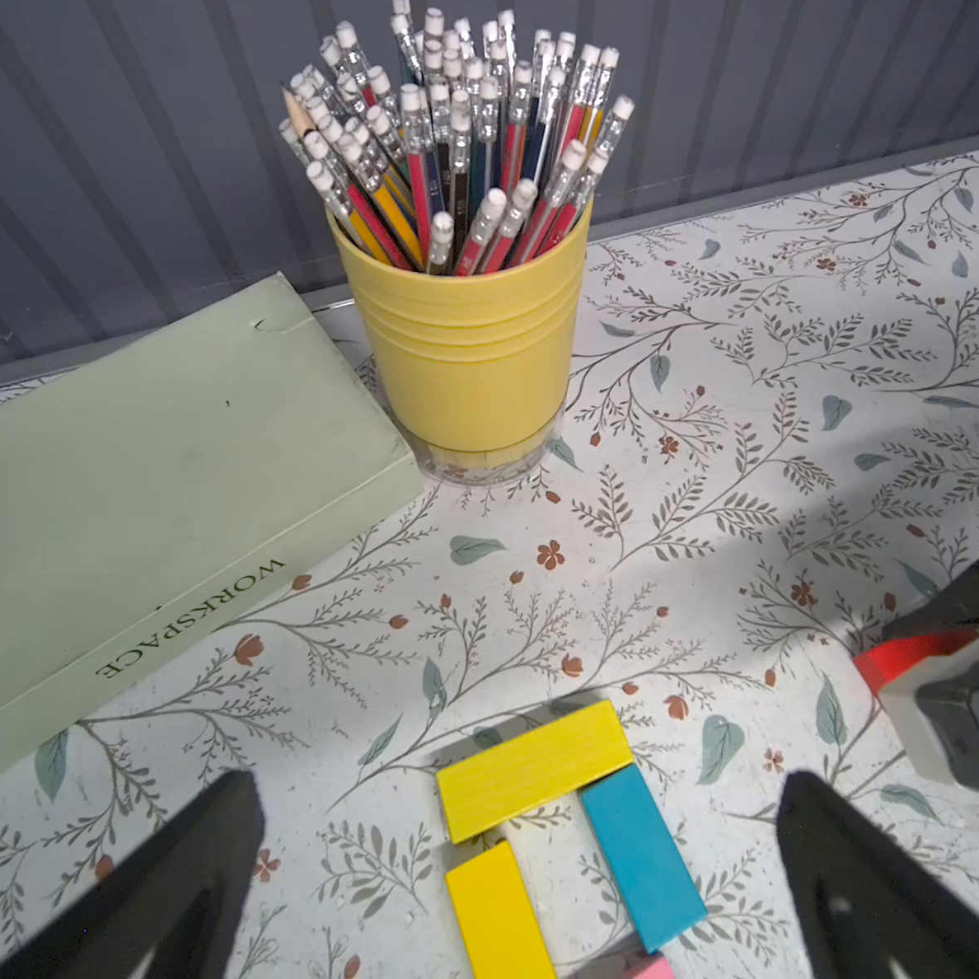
Input: Which way should the wrist shift in the image, right or left, to go from hovering above the light blue block located at [662, 898] to hovering above the pale green book?
Output: Left.
Input: Which of the pale green book or the light blue block located at [662, 898] has the larger y coordinate if y increases upward in the image?
Output: The pale green book.
Input: If the light blue block located at [662, 898] is to end up where the pale green book is now, must it go right or left in the camera view?
Output: Left.
